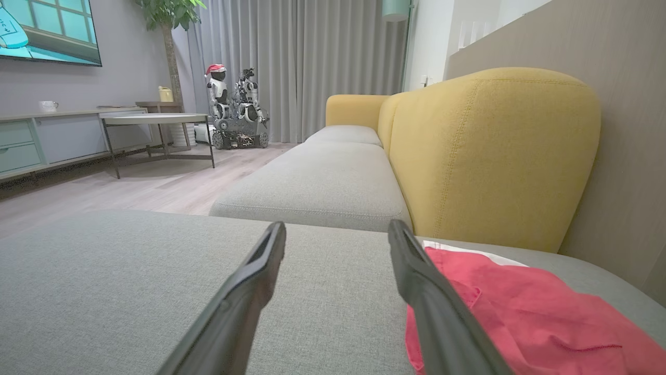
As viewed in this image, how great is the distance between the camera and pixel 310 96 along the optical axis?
3.63 m

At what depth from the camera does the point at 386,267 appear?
0.35 metres

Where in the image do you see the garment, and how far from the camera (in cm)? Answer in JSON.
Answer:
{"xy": [520, 317], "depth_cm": 21.0}

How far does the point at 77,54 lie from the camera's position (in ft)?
6.62

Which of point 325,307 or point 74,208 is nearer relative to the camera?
point 325,307

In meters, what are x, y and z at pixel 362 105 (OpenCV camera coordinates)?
(0.316, -1.101, 2.748)

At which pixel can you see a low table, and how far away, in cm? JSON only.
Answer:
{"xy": [156, 123], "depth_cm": 189.8}

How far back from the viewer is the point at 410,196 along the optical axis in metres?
0.78

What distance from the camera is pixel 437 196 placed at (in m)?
0.58

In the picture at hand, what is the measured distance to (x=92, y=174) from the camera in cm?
205.1

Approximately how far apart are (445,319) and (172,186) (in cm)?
214.4

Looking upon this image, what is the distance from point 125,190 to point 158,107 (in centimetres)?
138.0

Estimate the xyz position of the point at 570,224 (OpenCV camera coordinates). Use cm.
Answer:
(52.3, 3.7, 55.1)

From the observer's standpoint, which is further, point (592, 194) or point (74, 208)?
point (74, 208)

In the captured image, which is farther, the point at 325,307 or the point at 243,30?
the point at 243,30

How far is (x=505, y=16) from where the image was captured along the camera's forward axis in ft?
4.57

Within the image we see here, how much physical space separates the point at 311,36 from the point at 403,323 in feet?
12.85

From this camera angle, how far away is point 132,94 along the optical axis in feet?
8.60

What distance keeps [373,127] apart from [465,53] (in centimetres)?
148.5
